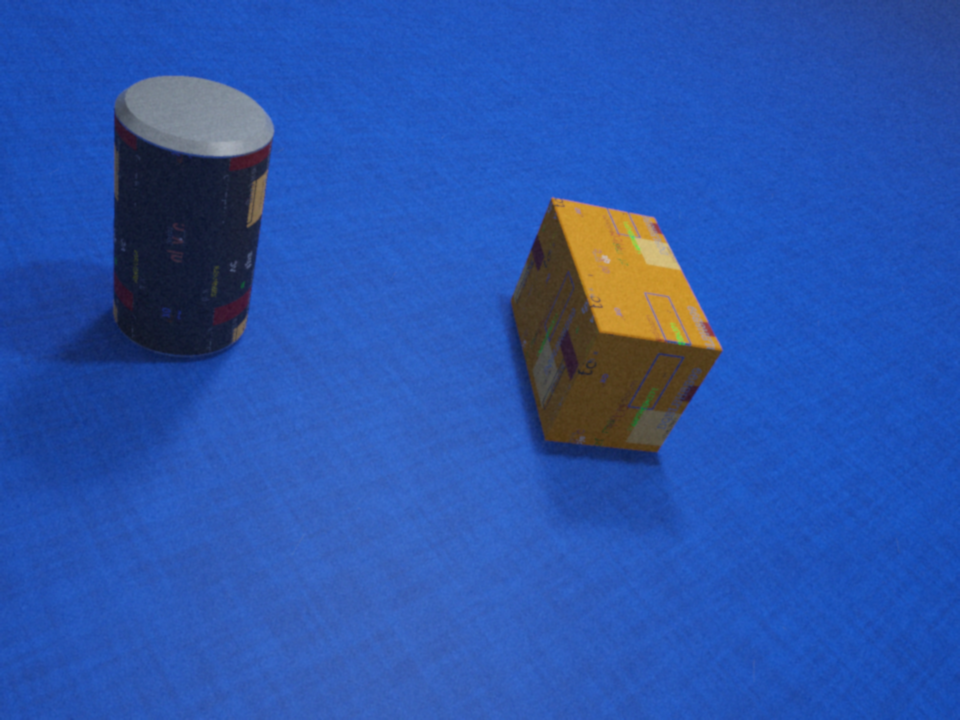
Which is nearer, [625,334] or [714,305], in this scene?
[625,334]

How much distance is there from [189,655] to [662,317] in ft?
0.876

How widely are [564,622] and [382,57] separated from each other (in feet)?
1.925

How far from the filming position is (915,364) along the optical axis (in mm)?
627

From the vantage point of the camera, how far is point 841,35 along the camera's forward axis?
4.700 ft

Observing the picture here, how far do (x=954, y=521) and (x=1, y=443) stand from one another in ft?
1.700

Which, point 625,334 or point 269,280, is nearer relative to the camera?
point 625,334

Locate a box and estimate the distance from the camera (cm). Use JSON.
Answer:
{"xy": [609, 329], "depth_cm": 39.5}

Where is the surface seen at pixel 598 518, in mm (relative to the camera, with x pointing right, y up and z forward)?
(60, -80, 412)

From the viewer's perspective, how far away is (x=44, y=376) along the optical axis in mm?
377

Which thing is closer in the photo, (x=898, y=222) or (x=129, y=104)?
(x=129, y=104)

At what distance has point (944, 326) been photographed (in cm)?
69.1

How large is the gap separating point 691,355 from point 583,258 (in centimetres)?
7.8

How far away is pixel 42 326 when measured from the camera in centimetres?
39.9

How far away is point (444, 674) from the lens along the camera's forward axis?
325 millimetres

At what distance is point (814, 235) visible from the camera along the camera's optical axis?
753 mm

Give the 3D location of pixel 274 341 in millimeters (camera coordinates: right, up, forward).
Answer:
(-111, 10, 439)

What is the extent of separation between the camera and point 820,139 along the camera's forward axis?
38.08 inches
